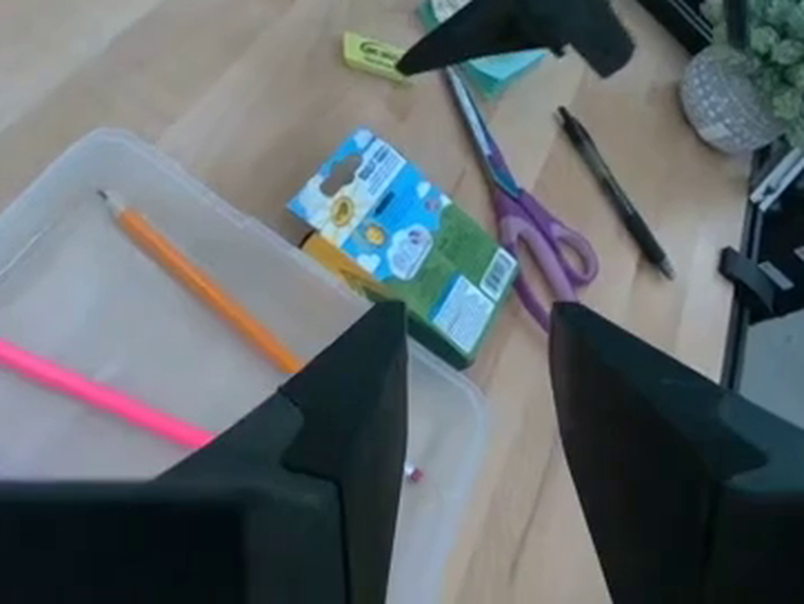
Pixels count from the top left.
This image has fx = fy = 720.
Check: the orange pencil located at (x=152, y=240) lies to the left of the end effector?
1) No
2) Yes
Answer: 2
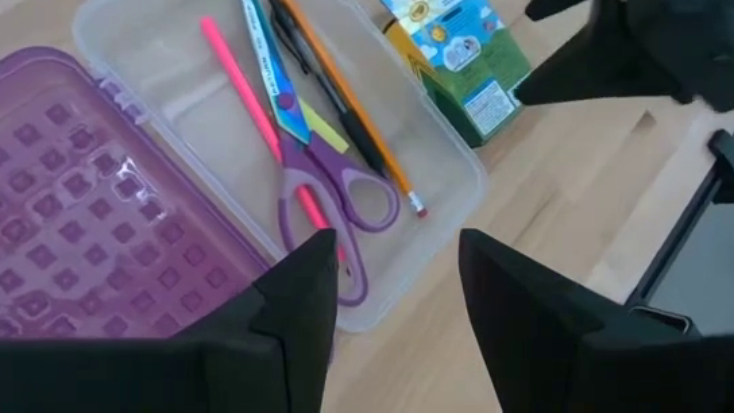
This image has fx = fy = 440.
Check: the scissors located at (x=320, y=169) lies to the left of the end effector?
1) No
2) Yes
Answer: 2
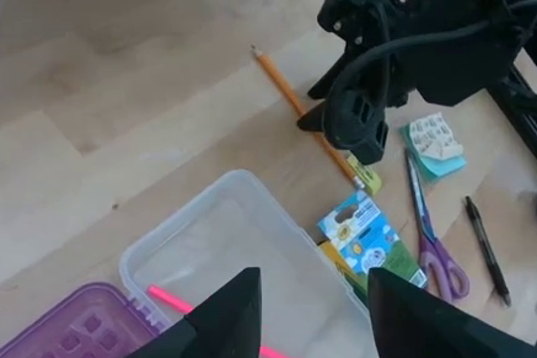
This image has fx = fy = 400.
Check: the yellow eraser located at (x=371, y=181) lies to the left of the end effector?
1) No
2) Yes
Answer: 1
